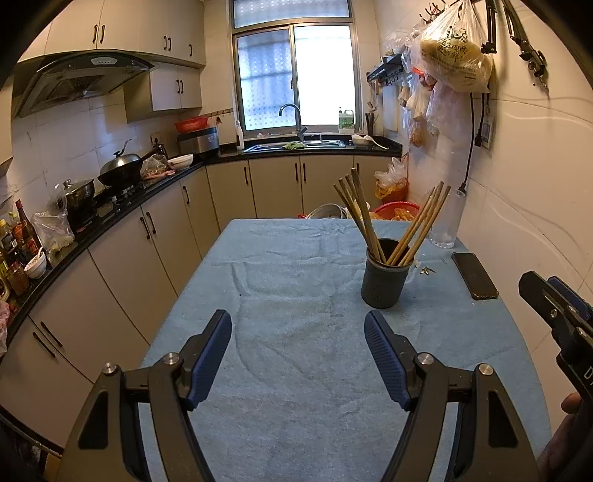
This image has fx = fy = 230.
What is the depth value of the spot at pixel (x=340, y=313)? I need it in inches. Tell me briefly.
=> The distance from the camera to the spot at pixel (x=340, y=313) is 15.0 inches.
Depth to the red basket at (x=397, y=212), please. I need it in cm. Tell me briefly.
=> From the lens, the red basket at (x=397, y=212) is about 101.3 centimeters away.
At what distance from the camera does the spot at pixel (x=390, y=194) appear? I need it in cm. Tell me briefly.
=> In camera coordinates, the spot at pixel (x=390, y=194) has a depth of 127.4 centimeters.
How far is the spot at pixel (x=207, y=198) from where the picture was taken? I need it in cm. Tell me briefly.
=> The spot at pixel (x=207, y=198) sits 162.4 centimeters from the camera.
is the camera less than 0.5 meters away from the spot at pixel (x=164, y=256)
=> nope
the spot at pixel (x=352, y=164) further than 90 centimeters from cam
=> yep
